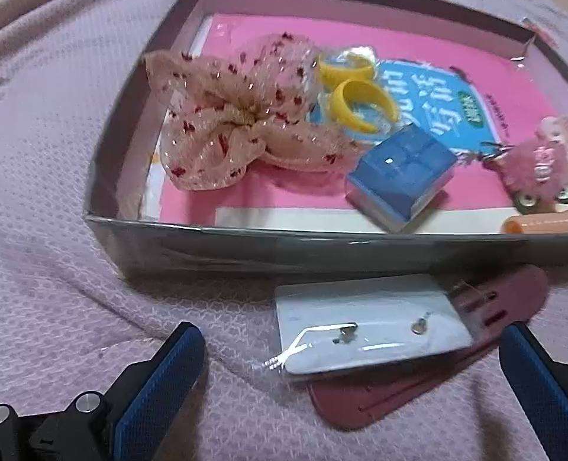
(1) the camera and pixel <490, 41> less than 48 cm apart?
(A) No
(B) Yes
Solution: (B)
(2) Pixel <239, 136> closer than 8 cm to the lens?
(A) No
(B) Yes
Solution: (A)
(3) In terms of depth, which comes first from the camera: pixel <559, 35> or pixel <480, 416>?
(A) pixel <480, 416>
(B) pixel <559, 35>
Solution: (A)
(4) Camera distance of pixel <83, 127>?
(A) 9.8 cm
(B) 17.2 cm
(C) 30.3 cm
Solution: (B)
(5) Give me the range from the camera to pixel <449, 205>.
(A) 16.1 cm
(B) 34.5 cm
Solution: (A)
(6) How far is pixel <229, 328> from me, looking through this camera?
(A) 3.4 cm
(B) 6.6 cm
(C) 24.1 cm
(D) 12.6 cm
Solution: (D)
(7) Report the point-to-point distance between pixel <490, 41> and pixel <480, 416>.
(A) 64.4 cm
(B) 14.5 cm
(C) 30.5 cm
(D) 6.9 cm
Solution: (C)
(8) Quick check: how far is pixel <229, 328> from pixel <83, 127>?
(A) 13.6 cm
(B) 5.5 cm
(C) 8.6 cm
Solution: (A)
